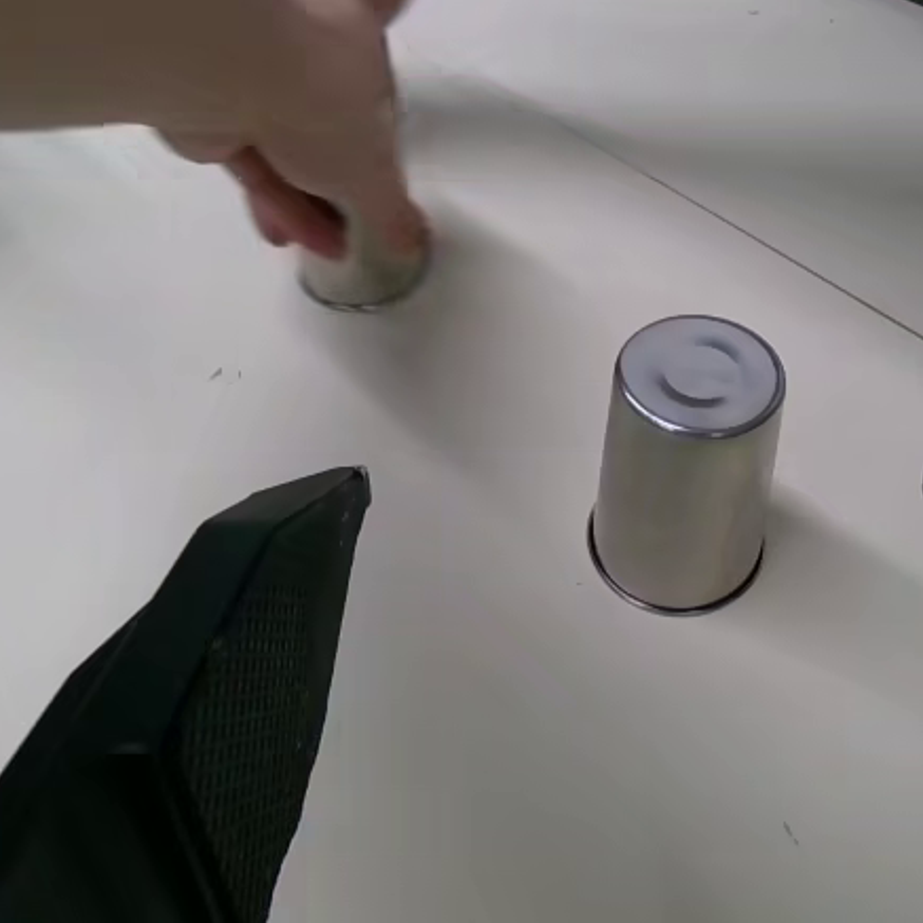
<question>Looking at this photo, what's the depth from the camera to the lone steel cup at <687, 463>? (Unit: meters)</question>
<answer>0.210 meters.</answer>
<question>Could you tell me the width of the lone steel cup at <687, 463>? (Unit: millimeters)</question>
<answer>Roughly 46 millimeters.</answer>
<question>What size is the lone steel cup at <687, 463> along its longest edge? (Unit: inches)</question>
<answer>I'd put the lone steel cup at <687, 463> at 3.5 inches.</answer>
